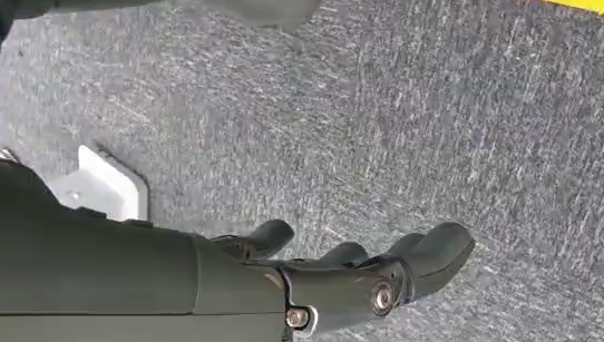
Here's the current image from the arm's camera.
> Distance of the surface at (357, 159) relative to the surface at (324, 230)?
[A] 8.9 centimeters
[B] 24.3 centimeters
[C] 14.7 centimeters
[C] 14.7 centimeters
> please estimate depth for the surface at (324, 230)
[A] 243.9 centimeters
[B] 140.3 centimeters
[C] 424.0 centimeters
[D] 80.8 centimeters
[D] 80.8 centimeters
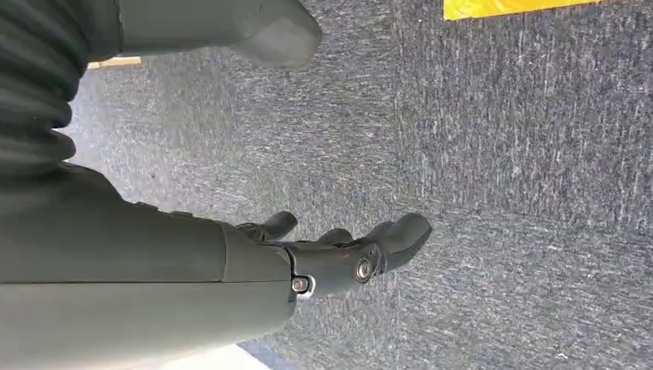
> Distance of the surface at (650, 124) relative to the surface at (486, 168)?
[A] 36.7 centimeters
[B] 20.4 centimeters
[B] 20.4 centimeters
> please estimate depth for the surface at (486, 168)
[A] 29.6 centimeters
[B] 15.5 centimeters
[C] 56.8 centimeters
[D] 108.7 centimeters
[C] 56.8 centimeters
